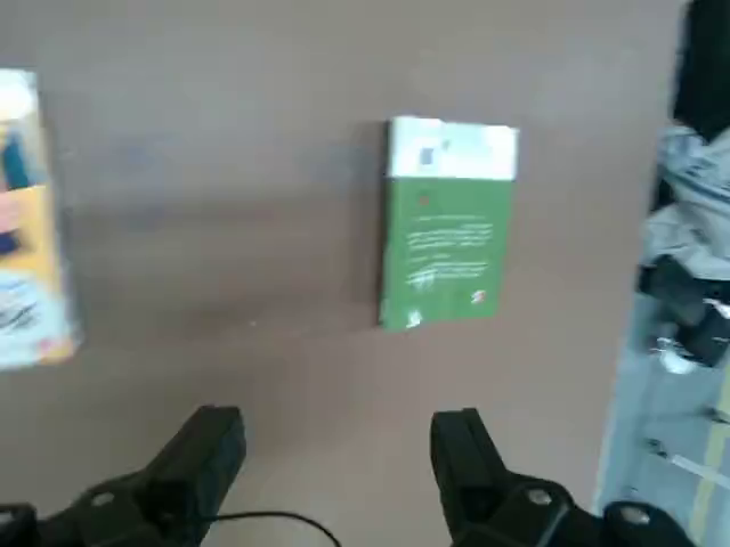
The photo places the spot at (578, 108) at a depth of 22.9 inches.
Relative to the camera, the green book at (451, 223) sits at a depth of 20.9 inches.
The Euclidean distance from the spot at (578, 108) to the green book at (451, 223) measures 9.7 inches.
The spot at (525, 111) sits 21.7 inches from the camera.
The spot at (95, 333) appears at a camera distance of 16.9 inches.
